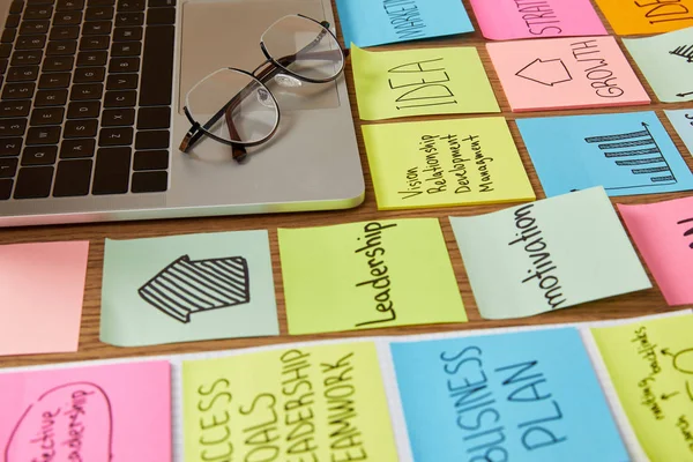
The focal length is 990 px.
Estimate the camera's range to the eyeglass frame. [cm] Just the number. 49.9
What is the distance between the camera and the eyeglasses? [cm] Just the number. 48.9
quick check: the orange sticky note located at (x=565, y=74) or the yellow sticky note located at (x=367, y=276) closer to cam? yellow sticky note
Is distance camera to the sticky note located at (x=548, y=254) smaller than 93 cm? Yes
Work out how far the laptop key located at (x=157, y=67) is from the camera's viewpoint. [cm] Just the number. 50.3
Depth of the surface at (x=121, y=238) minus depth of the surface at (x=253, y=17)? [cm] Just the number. -8.8
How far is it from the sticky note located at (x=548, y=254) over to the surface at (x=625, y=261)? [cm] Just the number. 3.3
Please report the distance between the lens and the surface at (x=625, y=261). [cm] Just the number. 43.7
